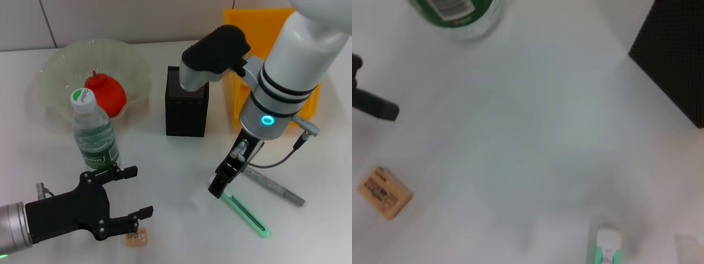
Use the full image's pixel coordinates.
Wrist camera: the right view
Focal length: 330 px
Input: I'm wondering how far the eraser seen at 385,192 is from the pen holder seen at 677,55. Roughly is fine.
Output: 8 inches.
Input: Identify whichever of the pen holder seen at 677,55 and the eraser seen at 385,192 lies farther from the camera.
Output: The eraser.
